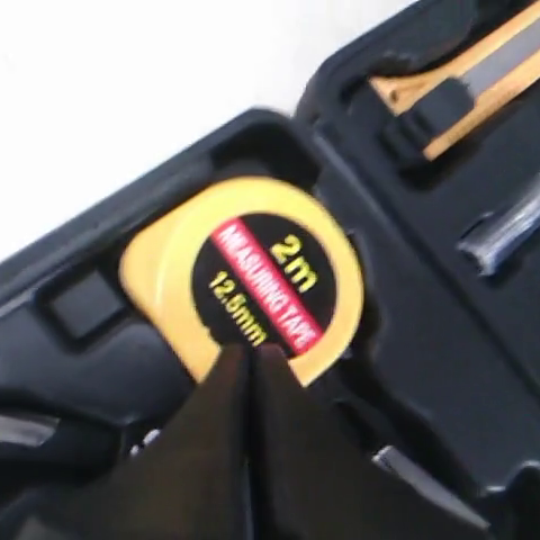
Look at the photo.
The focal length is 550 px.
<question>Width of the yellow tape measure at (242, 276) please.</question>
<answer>It measures about 5.5 cm.</answer>
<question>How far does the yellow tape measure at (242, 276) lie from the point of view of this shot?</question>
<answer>Around 14.0 cm.</answer>
